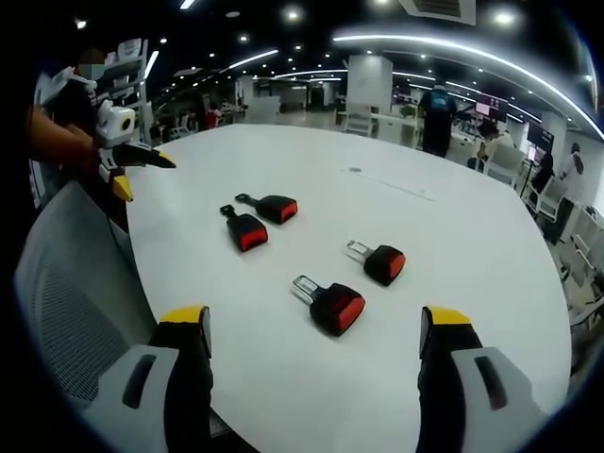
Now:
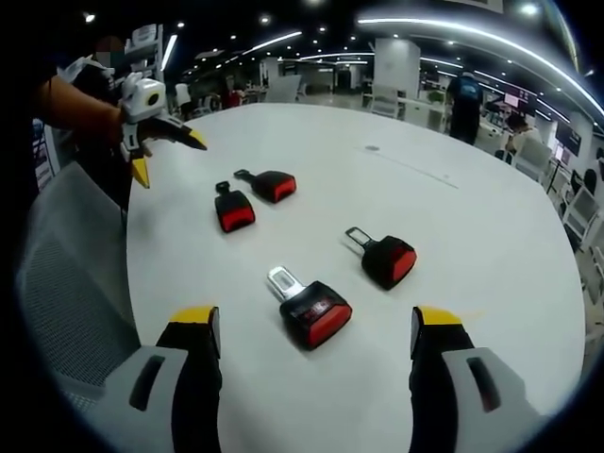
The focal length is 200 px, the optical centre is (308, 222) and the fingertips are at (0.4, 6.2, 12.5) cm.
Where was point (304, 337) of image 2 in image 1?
[333, 326]
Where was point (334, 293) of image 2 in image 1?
[351, 290]
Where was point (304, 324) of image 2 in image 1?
[333, 315]
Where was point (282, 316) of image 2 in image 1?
[311, 313]
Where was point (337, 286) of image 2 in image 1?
[347, 286]
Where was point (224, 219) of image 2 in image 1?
[241, 240]
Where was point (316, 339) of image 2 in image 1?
[344, 325]
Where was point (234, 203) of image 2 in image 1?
[247, 225]
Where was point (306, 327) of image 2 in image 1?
[335, 317]
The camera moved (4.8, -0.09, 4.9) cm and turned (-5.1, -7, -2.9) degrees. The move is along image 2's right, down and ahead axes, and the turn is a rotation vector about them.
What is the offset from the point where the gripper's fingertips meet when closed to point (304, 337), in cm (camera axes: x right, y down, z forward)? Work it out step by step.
Same point in image 1: (333, 326)
Lens distortion: too large to triangulate
Depth ≈ 14.0 cm
Right of the camera ≈ -0.3 cm
Down from the camera ≈ 9.1 cm
Offset = (right, down, depth) - fingertips = (-0.3, 9.1, 14.0) - (0.4, 6.2, 12.5) = (-0.7, 2.9, 1.5) cm
Between the fingers? no
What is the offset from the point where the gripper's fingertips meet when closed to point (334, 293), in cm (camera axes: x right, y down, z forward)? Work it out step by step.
Same point in image 1: (351, 290)
Lens distortion: small
Corrected for the turn = (351, 290) rotated by (5.1, 7, 2.9) degrees = (373, 275)
Shift in x = 373 - 334 = 39 px
Pixels from centre = 373 - 308 = 65 px
Depth = (focal length × move right - pixels from centre × move ahead) / shift = (200 × 4.8 - 65 × 4.9) / 39 = (960 - 318.5) / 39 = 641.5 / 39 = 16.4 cm
Right of the camera ≈ 2.3 cm
Down from the camera ≈ 6.2 cm
Offset = (right, down, depth) - fingertips = (2.3, 6.2, 16.4) - (0.4, 6.2, 12.5) = (1.9, 0.0, 3.9) cm
Between the fingers? no
